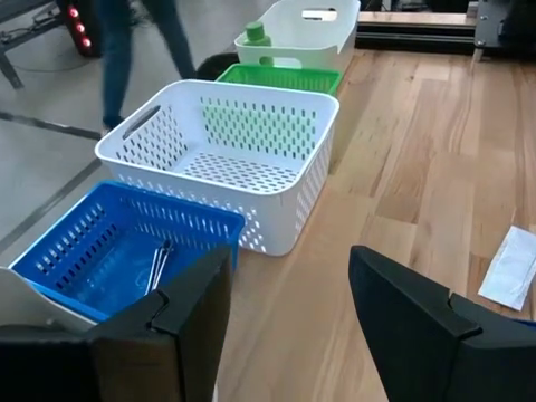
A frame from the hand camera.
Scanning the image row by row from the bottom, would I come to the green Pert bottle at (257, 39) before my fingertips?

no

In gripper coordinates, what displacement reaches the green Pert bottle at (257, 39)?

left by 1.7 centimeters / up by 9.7 centimeters / forward by 42.3 centimeters

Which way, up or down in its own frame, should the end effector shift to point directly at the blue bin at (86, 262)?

down

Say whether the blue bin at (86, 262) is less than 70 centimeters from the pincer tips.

yes

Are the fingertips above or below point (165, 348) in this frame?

above

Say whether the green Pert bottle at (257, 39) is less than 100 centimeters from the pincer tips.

yes

